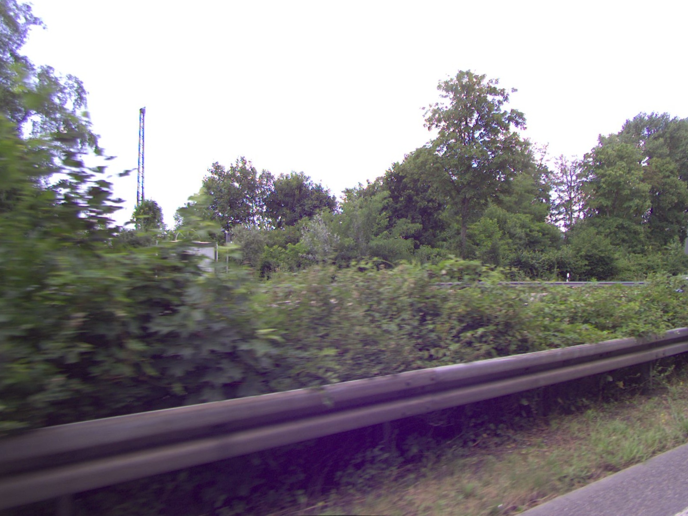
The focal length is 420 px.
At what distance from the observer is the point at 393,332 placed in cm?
311

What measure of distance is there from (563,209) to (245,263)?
70.1 m

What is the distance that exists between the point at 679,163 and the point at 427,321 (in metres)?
99.6

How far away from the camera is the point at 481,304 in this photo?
12.0ft

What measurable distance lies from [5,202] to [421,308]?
288 cm

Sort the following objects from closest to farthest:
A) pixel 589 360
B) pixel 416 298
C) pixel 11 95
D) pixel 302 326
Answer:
pixel 11 95
pixel 302 326
pixel 416 298
pixel 589 360

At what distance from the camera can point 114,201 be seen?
2555 millimetres

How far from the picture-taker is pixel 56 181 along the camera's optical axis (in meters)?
2.49

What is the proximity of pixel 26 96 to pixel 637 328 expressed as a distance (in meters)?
6.08

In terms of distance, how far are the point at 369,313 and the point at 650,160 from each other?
92.0 metres

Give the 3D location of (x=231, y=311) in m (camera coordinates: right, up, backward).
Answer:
(-0.66, -0.30, -2.47)

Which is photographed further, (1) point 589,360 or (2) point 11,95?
(1) point 589,360

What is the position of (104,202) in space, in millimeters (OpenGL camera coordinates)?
(-1450, 320, -2566)

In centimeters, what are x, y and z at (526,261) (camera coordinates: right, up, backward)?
(1323, -25, -3073)

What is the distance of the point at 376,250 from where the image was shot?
25.3 meters

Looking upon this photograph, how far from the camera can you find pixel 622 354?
4571 millimetres

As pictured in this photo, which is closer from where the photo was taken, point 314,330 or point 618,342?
point 314,330

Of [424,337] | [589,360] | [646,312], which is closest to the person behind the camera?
[424,337]

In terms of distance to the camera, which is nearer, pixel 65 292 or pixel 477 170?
pixel 65 292

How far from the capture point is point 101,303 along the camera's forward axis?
2033 millimetres

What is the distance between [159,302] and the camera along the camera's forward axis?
8.16ft

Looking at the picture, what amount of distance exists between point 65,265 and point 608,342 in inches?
190

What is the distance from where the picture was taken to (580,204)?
64124 mm
